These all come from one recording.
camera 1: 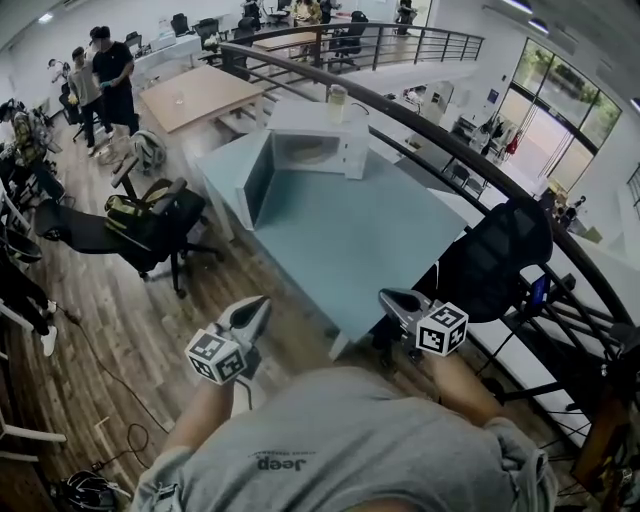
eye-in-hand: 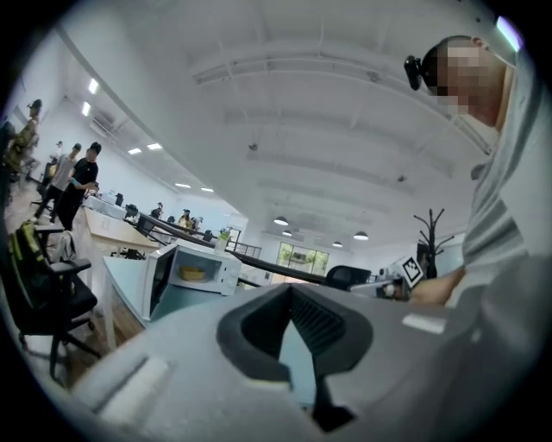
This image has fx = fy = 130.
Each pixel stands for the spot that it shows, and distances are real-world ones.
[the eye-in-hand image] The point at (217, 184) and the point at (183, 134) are 5.3 feet apart.
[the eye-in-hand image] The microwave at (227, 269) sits 2.6 feet from the camera.
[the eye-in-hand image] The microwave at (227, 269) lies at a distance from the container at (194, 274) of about 0.7 feet.
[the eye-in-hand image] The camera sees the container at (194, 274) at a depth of 2.3 feet.
